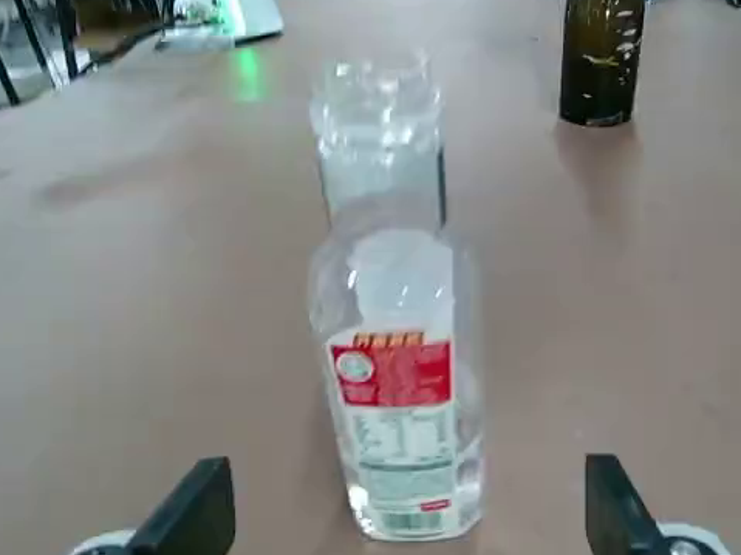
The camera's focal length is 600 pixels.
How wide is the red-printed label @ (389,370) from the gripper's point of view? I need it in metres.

Approximately 0.039 metres.

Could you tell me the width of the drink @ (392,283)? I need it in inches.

Maybe 2.4 inches.

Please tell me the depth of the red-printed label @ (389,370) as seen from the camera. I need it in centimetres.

The depth is 20.6 centimetres.

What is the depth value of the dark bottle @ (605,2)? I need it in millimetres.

626 millimetres or so.

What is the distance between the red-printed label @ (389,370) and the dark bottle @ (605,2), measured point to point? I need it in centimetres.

About 54.9 centimetres apart.

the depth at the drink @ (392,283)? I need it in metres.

Somewhere near 0.195 metres.

